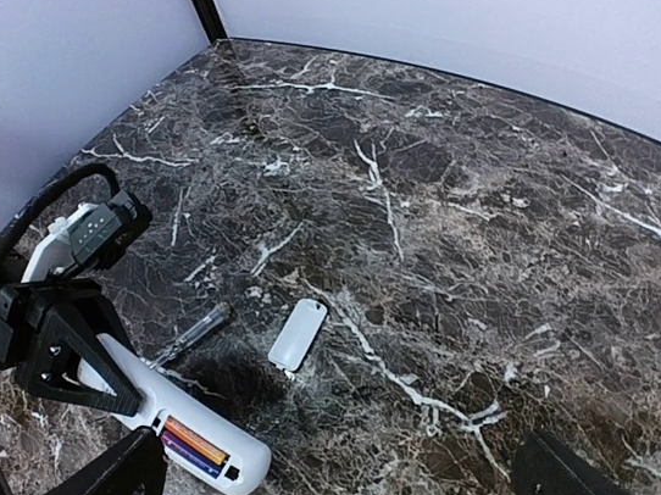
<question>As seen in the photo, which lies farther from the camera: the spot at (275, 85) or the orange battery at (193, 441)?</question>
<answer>the spot at (275, 85)</answer>
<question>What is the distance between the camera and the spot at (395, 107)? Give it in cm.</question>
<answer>around 48.2cm</answer>
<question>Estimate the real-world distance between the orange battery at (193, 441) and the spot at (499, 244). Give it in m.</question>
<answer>around 0.283m</answer>
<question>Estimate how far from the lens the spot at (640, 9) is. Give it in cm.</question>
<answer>around 29.9cm</answer>
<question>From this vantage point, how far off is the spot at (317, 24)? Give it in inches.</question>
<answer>around 24.4in</answer>
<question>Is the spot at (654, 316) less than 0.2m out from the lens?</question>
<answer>no</answer>
